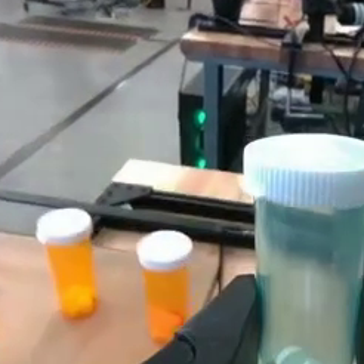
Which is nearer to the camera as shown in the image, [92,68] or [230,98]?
[230,98]

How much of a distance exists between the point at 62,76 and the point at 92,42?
971 mm

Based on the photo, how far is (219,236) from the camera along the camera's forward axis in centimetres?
58.8

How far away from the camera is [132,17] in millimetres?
5464

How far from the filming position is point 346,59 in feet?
4.698

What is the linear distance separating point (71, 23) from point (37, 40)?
66.1cm

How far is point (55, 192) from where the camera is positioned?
7.870 ft

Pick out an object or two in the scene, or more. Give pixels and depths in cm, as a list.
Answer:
- green bottle (304, 302): 9.0 cm

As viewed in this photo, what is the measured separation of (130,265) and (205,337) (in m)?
0.259

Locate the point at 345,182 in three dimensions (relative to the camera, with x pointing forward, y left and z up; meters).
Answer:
(0.080, -0.028, 0.000)

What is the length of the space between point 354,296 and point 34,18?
5.756m

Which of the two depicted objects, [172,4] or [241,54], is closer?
[241,54]

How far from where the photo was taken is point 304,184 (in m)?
0.081

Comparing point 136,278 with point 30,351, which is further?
point 136,278

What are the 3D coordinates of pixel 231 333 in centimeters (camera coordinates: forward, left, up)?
(7.4, -0.8, -2.4)

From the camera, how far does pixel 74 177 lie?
254.1 centimetres

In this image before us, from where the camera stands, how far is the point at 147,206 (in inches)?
25.87

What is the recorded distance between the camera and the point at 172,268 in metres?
0.244
